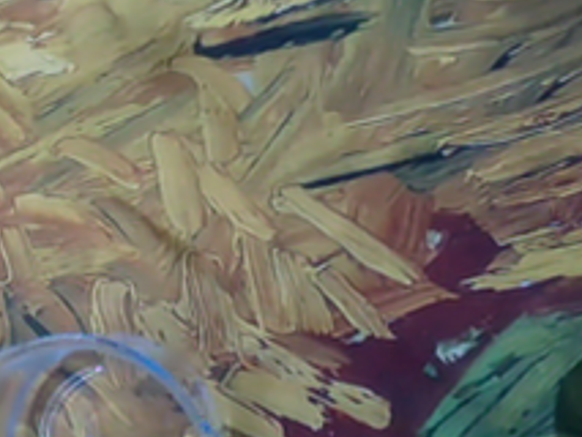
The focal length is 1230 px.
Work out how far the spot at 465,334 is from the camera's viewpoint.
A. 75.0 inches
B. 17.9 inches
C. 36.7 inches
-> B. 17.9 inches
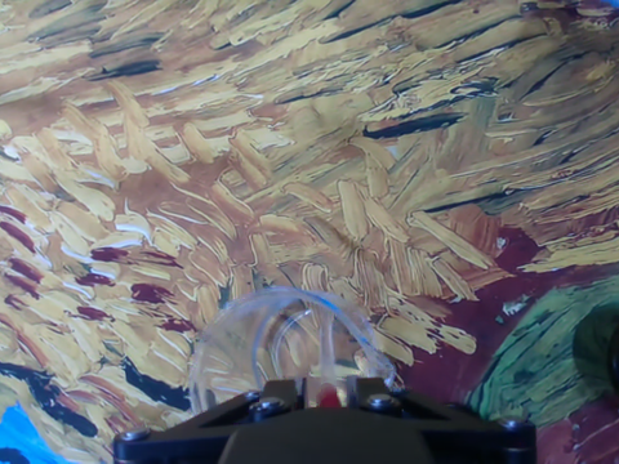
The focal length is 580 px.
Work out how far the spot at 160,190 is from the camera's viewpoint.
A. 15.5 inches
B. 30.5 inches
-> A. 15.5 inches
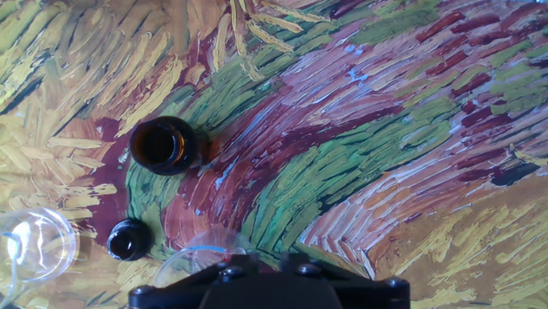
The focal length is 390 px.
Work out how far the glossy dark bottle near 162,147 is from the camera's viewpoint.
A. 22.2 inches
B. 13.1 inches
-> B. 13.1 inches
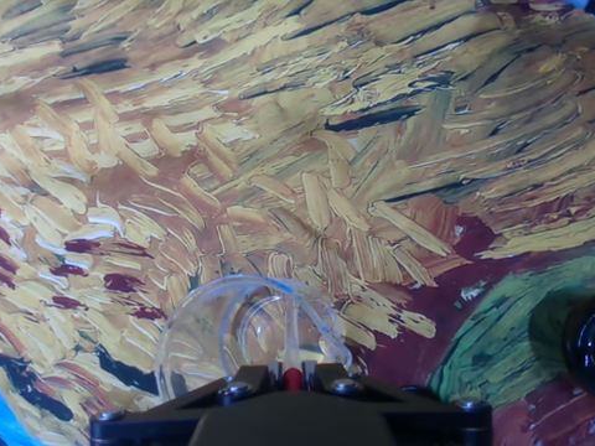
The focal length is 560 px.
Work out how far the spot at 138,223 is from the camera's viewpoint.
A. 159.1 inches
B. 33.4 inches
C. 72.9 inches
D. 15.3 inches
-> D. 15.3 inches
